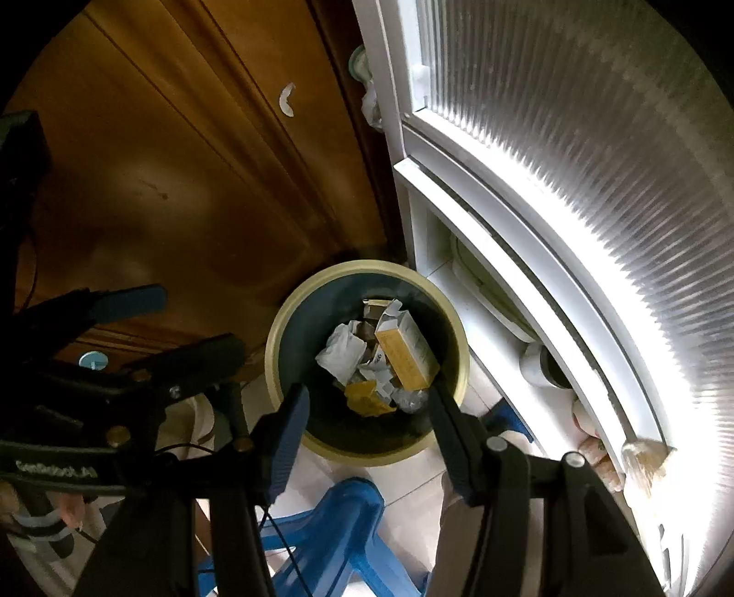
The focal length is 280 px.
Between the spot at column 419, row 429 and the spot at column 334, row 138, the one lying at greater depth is the spot at column 419, row 429.
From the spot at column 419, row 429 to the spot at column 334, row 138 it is 12.8 inches.
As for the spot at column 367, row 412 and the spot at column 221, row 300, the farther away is the spot at column 367, row 412.
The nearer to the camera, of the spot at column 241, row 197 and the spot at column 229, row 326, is the spot at column 241, row 197.
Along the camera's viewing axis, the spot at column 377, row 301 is 17.0 inches out.
